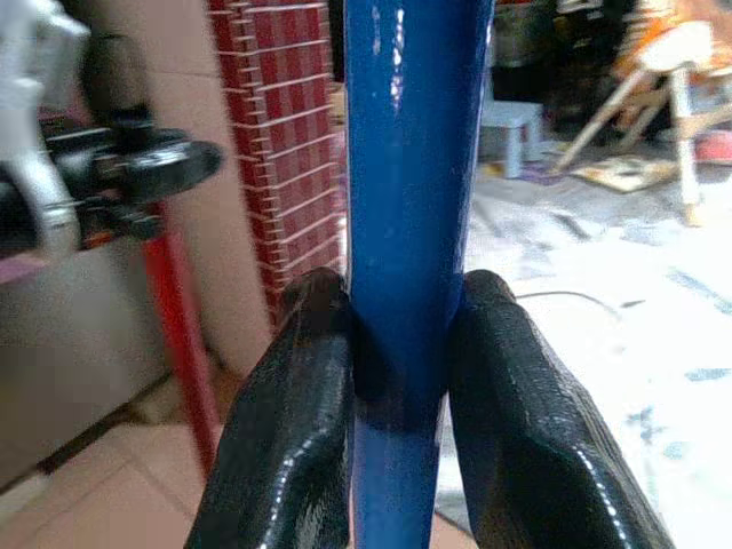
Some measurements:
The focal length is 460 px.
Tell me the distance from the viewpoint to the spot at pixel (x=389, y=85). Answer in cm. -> Measured from the camera, the spot at pixel (x=389, y=85) is 6.3 cm away.
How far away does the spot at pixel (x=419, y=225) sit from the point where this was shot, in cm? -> The camera sees the spot at pixel (x=419, y=225) at a depth of 7.0 cm.
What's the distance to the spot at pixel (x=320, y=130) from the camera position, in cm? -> From where the picture was taken, the spot at pixel (x=320, y=130) is about 82.8 cm away.
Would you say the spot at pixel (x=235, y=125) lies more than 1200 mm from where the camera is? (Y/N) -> N
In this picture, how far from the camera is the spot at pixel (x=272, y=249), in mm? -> The spot at pixel (x=272, y=249) sits 827 mm from the camera.
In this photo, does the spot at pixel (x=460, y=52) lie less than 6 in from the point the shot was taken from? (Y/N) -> Y
